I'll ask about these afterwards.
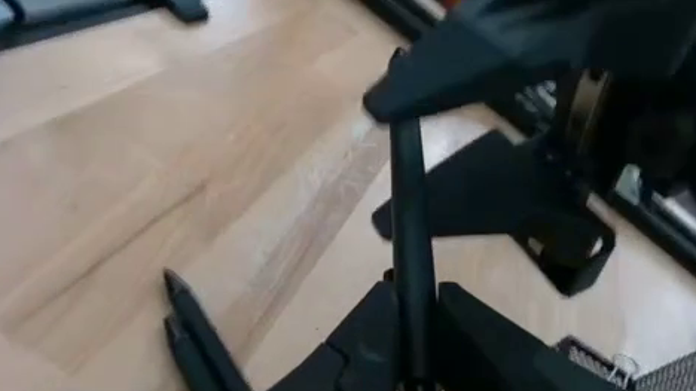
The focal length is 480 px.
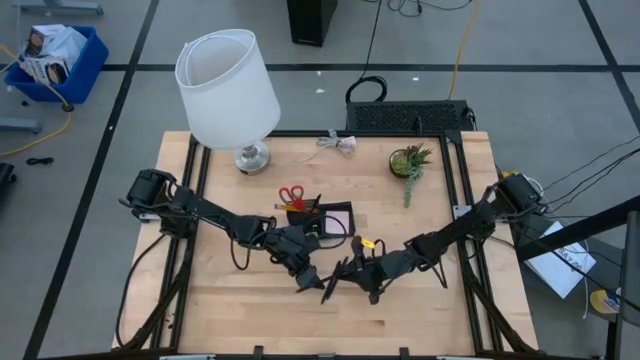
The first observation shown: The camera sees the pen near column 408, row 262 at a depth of 11 centimeters.
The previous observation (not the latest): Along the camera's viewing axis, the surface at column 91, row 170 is 23 centimeters out.
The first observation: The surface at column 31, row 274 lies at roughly 18 centimeters from the camera.
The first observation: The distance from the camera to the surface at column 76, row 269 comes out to 19 centimeters.
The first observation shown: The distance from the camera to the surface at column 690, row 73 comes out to 14 centimeters.
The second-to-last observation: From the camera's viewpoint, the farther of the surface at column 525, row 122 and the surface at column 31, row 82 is the surface at column 525, row 122.
